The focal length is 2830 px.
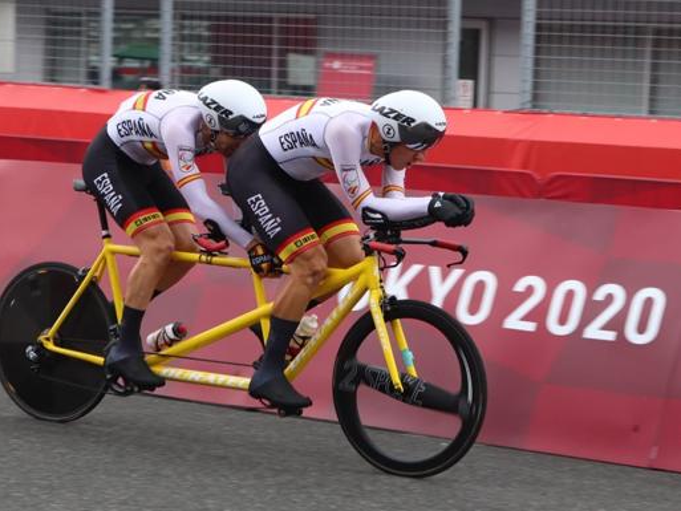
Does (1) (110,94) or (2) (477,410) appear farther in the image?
(1) (110,94)

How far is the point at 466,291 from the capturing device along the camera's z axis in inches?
577

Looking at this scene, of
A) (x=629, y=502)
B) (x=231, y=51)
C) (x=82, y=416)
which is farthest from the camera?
(x=231, y=51)

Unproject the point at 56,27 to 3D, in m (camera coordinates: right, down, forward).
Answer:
(-2.23, -1.79, 22.19)

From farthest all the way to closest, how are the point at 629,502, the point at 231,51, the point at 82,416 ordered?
the point at 231,51, the point at 82,416, the point at 629,502

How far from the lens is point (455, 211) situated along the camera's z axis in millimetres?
11698

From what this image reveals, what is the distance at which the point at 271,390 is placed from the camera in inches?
499

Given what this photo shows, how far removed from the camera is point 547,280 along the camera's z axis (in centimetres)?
1430

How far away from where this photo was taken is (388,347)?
12.3 m

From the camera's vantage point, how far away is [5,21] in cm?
2302

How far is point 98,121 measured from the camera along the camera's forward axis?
70.9 feet

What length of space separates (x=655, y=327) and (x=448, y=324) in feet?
6.29

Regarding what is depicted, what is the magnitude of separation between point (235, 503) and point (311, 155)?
6.78 ft

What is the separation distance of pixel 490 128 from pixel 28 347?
646cm

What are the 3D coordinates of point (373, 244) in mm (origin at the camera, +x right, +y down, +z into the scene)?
(144, -46, 12305)

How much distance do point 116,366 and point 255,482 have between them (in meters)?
1.67

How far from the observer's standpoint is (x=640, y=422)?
13.3 metres

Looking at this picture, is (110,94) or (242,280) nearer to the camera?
(242,280)

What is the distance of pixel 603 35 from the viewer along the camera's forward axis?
19.5 m

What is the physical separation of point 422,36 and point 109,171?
23.4 feet

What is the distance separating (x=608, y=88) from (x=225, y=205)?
13.5 feet

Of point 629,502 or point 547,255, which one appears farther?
point 547,255

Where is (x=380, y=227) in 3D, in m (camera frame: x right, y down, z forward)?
(0.17, -0.12, 12.31)
